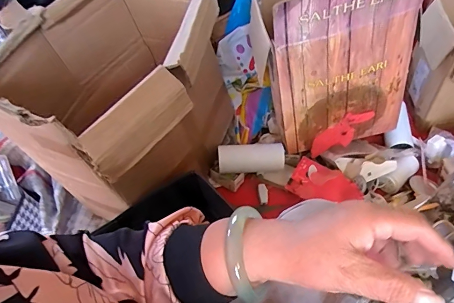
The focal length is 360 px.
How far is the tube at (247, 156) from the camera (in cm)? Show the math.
Opposite edges: (218, 160), (285, 157)
True size ≈ 18.2 cm
Size in pixels = sqrt((285 - 218)^2 + (160 - 157)^2) = 67 px
Depth = focal length * true size / size in pixels = 360 * 18.2 / 67 = 97.8 cm
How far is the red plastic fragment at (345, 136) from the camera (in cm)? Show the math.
Opposite edges: (310, 155), (373, 111)
True size ≈ 19.6 cm
Size in pixels = sqrt((373 - 310)^2 + (155 - 111)^2) = 77 px
Depth = focal length * true size / size in pixels = 360 * 19.6 / 77 = 91.6 cm
